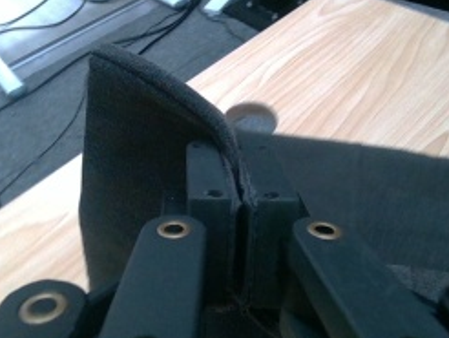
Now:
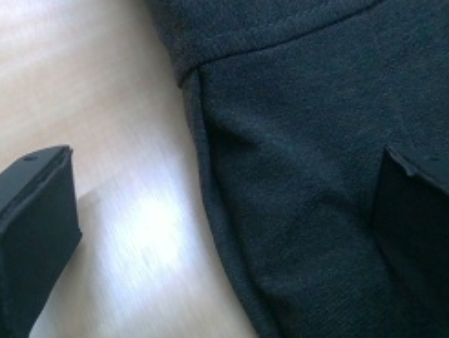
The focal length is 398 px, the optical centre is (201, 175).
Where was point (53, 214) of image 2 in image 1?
on the gripper
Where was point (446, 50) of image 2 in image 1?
out of view
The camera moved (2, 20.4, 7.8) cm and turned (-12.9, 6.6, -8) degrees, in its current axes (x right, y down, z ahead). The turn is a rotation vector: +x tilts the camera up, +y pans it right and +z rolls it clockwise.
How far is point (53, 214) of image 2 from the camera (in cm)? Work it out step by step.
In image 1: it moves with the camera, so can't triangulate
Depth by eye ≈ 9.4 cm
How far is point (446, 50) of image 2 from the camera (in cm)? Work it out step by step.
In image 1: out of view, so can't triangulate
Depth by eye ≈ 15.5 cm
